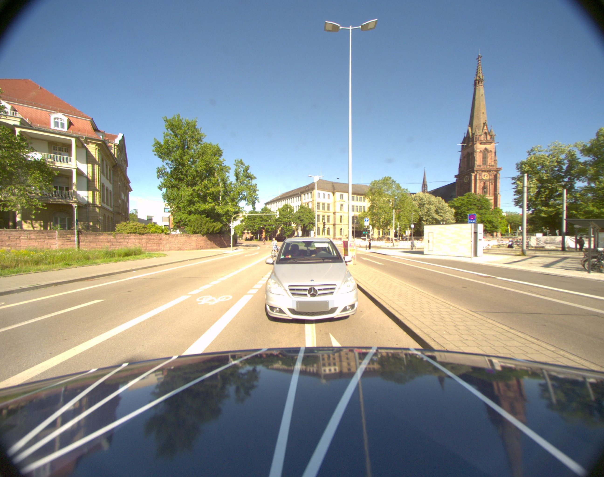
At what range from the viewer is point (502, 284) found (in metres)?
7.94

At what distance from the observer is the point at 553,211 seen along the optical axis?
125ft

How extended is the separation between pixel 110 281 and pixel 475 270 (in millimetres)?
17870

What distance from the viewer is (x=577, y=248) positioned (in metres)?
23.6

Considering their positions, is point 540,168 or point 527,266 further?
point 540,168

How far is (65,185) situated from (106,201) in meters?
6.02

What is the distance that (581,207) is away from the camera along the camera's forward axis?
35.0 m

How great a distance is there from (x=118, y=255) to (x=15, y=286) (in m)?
8.85

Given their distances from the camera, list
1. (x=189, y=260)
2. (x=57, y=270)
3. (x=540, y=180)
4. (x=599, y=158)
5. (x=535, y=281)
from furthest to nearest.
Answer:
(x=540, y=180), (x=599, y=158), (x=189, y=260), (x=57, y=270), (x=535, y=281)

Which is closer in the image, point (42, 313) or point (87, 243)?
point (42, 313)

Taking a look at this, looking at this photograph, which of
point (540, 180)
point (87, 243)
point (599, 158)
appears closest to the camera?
point (87, 243)

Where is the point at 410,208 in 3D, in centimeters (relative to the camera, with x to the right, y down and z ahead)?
(3115, -948, 6141)

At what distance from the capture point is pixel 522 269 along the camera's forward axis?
1137 cm

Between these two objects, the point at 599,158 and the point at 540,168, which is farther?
the point at 540,168

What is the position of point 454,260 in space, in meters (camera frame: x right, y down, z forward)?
(10.93, 1.44, 15.32)

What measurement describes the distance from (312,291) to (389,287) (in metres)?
3.87

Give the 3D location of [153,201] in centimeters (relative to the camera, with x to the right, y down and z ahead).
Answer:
(-5356, -1422, 7580)

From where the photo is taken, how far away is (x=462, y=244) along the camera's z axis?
17576mm

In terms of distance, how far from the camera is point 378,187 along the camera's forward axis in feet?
215

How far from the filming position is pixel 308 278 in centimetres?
394

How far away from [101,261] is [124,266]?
2.04 metres

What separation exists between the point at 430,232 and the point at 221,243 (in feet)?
99.6

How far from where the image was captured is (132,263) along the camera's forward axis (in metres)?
14.5
